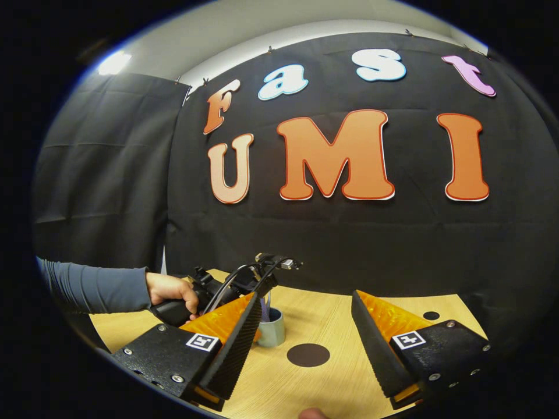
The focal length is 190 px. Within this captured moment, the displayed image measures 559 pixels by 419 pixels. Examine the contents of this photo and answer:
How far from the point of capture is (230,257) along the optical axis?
0.82 metres

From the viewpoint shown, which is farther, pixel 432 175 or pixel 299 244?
pixel 299 244

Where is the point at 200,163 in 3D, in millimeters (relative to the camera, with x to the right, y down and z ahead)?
(-428, -274, 897)

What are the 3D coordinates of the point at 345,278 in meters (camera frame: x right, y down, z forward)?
(0.215, 0.265, 0.557)

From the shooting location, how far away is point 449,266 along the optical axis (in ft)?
1.17

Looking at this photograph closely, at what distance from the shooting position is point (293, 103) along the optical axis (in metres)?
0.59

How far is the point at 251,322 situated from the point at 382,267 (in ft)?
1.71

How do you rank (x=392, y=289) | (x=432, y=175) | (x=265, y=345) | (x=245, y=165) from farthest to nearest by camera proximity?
(x=245, y=165), (x=392, y=289), (x=432, y=175), (x=265, y=345)

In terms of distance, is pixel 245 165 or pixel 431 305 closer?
pixel 431 305

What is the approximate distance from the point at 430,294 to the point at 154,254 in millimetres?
1271

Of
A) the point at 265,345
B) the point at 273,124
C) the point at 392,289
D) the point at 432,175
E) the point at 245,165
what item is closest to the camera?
the point at 265,345

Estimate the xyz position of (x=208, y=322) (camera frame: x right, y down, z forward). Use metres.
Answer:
(-0.049, 0.080, 0.092)

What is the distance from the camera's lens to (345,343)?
313 mm

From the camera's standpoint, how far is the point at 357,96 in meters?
0.46

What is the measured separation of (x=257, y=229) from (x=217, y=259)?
34.2cm

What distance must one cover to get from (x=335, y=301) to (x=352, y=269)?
14.3 centimetres

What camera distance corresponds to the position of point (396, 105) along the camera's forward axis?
15.27 inches

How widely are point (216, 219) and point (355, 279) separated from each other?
2.195 feet

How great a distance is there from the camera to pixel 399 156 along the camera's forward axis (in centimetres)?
41.1

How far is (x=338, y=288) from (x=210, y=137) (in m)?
0.98

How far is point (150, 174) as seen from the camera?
2.694ft

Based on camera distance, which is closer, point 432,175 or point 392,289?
point 432,175

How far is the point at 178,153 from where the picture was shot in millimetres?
926
